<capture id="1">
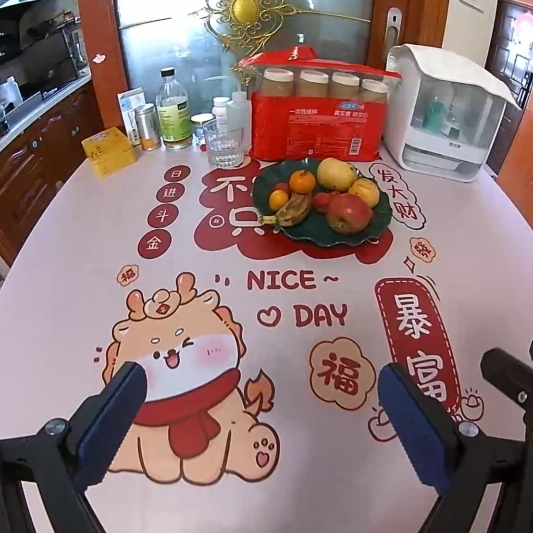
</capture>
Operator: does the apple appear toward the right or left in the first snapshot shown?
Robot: right
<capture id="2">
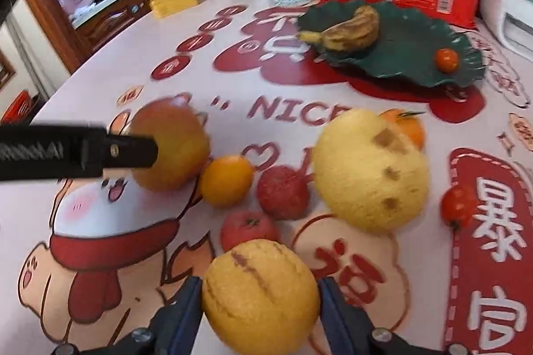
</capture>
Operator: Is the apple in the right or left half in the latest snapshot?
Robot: left
